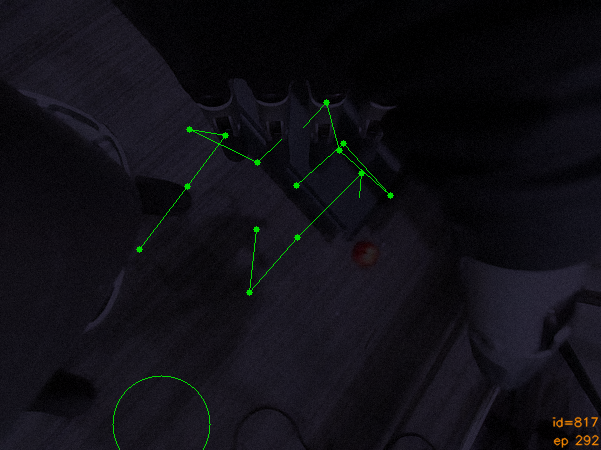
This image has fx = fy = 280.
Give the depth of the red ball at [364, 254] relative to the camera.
Approximately 61.5 cm.
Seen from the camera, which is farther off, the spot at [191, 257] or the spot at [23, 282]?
The spot at [191, 257].
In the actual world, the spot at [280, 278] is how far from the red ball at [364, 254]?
Approximately 18.9 cm.
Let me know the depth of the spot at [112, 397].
Approximately 51.3 cm.
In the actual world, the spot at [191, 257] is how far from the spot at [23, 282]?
Approximately 45.8 cm.
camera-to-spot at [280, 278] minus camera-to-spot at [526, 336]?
Approximately 50.3 cm.
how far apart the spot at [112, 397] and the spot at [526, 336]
Approximately 64.9 cm.
